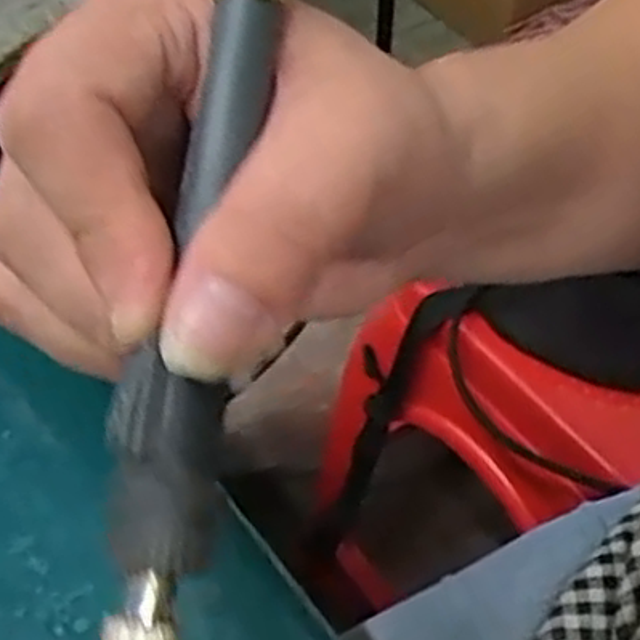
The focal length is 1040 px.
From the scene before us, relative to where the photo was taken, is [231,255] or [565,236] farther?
[565,236]

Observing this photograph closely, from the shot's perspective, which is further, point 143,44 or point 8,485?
point 8,485

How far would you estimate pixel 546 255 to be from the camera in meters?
0.301

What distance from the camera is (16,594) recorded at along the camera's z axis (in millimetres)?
236

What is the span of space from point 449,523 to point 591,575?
28.11 inches

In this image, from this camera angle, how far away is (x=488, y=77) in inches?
10.04

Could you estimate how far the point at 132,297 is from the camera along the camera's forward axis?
0.176 m

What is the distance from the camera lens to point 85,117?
174 millimetres

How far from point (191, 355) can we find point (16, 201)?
0.048 meters

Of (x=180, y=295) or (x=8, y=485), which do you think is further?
(x=8, y=485)

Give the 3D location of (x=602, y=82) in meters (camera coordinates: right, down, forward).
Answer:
(0.081, -0.068, 0.295)

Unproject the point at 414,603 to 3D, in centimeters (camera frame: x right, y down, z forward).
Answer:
(3.8, 11.3, 41.0)

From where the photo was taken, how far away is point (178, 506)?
0.170 metres

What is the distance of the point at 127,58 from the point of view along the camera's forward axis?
0.184 meters

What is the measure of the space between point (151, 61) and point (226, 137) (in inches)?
0.77

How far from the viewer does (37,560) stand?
0.789ft

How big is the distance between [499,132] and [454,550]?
0.886 m

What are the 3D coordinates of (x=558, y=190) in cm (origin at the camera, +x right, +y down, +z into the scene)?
(6.5, -3.5, 27.8)

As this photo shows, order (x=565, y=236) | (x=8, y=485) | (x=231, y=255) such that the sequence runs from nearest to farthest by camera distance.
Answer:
(x=231, y=255)
(x=8, y=485)
(x=565, y=236)

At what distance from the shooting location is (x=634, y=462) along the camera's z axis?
0.626 metres

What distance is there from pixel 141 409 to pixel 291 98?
0.062m

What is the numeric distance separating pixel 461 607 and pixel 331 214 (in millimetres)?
256

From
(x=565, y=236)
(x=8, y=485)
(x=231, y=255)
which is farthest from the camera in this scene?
(x=565, y=236)
